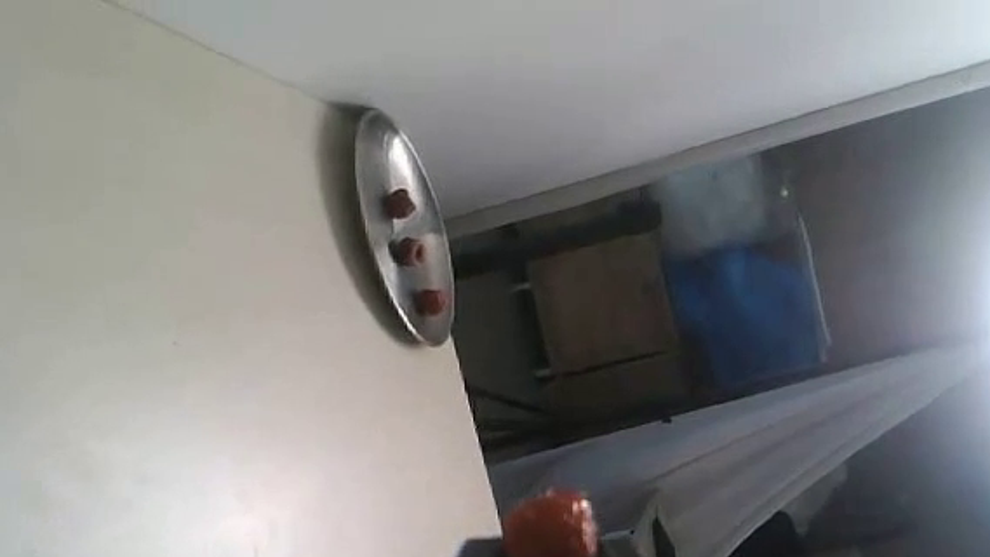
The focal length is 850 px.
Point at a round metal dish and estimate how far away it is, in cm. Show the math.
Location: (388, 166)
Opposite edges: (370, 110), (437, 345)
Apparent size = √((437 - 370)² + (345 - 110)²) = 244 px
Actual size ≈ 20.2 cm
Depth = focal length × actual size / apparent size = 850 × 20.2 / 244 = 70.4 cm
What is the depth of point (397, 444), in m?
0.640
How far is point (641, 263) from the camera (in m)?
3.573
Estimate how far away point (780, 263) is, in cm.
346.6
